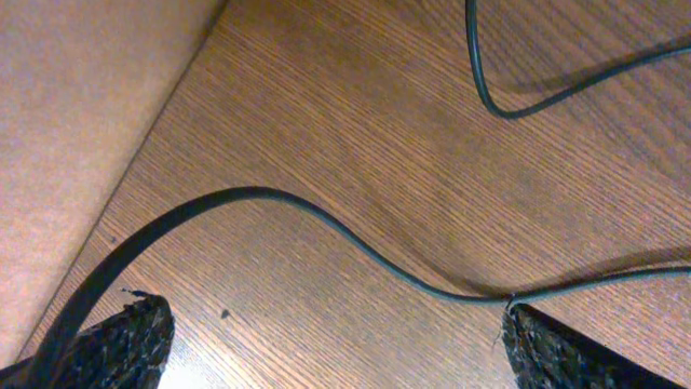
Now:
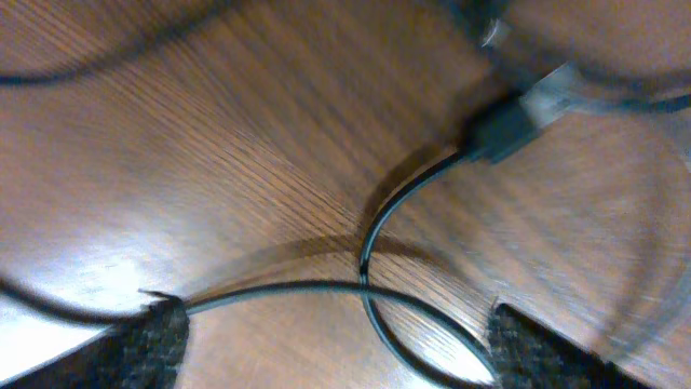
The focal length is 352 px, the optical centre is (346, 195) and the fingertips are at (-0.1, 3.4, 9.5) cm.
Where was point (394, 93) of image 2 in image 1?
out of view
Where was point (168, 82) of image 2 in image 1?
[568, 121]
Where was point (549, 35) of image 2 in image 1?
out of view
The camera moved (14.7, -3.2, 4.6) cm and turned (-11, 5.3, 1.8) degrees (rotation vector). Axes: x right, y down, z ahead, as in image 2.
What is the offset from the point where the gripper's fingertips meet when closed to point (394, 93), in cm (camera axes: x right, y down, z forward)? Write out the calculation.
Match in image 1: out of view, so can't triangulate
Estimated depth ≈ 10.9 cm
Right of the camera = (x - centre x) * depth / focal length = (394 - 346) * 10.9 / 352 = 1.5 cm
Down from the camera = (y - centre y) * depth / focal length = (93 - 195) * 10.9 / 352 = -3.2 cm
From the fingertips = (right, down, depth) - fingertips = (1.5, -3.2, 10.9) - (-0.1, 3.4, 9.5) = (1.6, -6.6, 1.4) cm
Between the fingers? no
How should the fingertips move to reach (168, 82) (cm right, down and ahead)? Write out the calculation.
Match in image 1: (568, 121)
Lens distortion: small
With the camera's turn undone = (568, 121) rotated by (11, -5.3, -1.8) degrees = (533, 46)
Disparity in x = 533 - 168 = 365 px
Pixels from centre = 533 - 346 = 187 px
Depth = (focal length * move right - pixels from centre * move ahead) / disparity = (352 * 14.7 - 187 * 4.6) / 365 = (5174.4 - 860.2) / 365 = 4314.2 / 365 = 11.8 cm
Right of the camera = (x - centre x) * depth / focal length = (168 - 346) * 11.8 / 352 = -6.0 cm
Down from the camera = (y - centre y) * depth / focal length = (82 - 195) * 11.8 / 352 = -3.8 cm
From the fingertips = (right, down, depth) - fingertips = (-6.0, -3.8, 11.8) - (-0.1, 3.4, 9.5) = (-5.9, -7.2, 2.3) cm
Between the fingers? no
